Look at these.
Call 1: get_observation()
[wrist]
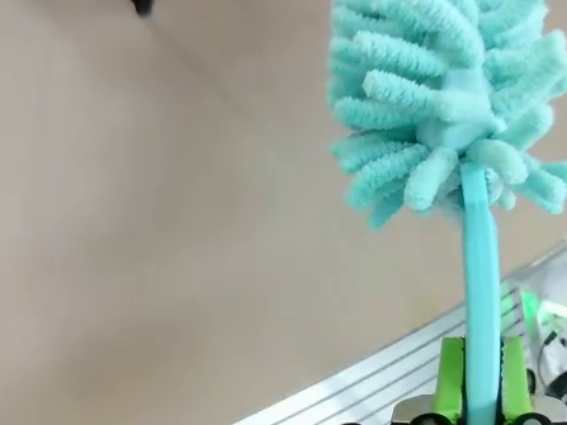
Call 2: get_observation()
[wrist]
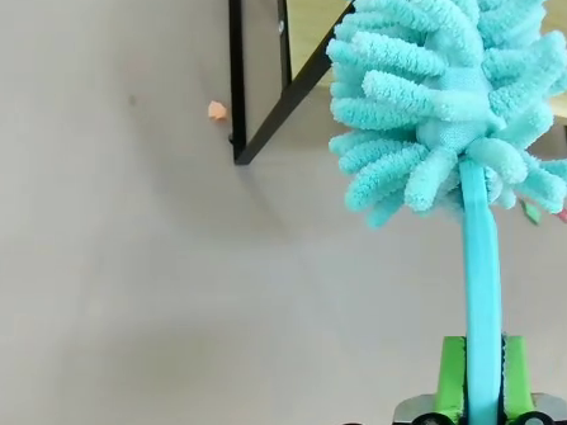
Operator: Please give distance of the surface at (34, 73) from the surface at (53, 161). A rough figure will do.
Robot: Just about 0.08 m.
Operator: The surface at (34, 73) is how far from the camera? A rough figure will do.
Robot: I'd estimate 0.32 m.
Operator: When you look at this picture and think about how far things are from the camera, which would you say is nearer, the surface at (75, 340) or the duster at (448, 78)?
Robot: The duster at (448, 78), by the look of it.
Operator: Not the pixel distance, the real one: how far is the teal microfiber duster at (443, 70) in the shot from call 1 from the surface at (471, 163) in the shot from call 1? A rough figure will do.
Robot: Roughly 0.03 m.
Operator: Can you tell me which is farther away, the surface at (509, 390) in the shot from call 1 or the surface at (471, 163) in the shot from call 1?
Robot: The surface at (471, 163) in the shot from call 1 is deeper.
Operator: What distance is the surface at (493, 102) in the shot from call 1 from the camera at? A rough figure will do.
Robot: 0.13 m.
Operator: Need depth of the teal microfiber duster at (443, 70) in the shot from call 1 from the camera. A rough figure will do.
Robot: I'd estimate 0.13 m.
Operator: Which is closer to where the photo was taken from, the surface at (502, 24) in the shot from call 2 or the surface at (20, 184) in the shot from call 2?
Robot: The surface at (502, 24) in the shot from call 2 is in front.
